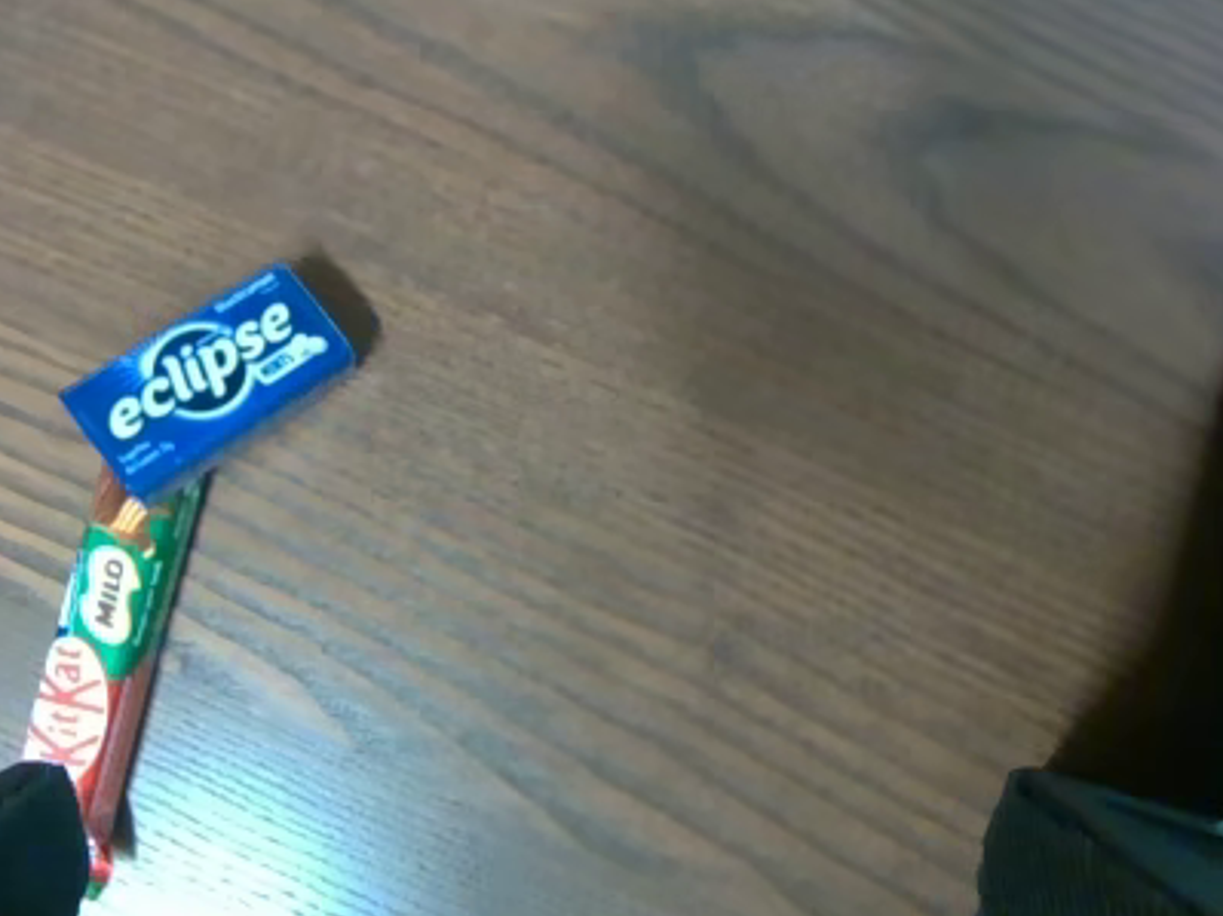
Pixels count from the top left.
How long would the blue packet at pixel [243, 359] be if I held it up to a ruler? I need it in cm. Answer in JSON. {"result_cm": 7.7}
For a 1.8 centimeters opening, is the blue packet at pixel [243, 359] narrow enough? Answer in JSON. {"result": false}
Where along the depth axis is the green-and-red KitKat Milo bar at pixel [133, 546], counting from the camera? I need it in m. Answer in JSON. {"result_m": 0.297}
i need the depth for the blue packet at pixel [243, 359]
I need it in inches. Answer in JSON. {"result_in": 11.6}
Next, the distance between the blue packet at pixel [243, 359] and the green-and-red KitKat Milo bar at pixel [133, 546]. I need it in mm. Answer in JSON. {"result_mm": 65}
